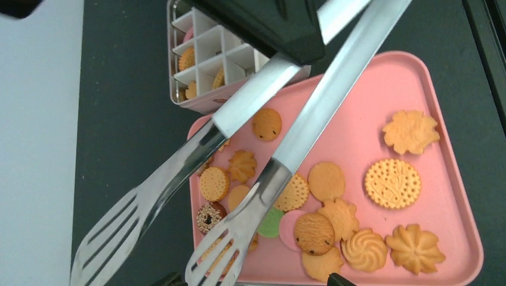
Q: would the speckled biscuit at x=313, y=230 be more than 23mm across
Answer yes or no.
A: yes
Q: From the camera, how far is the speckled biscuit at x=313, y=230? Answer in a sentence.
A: I'd estimate 260mm.
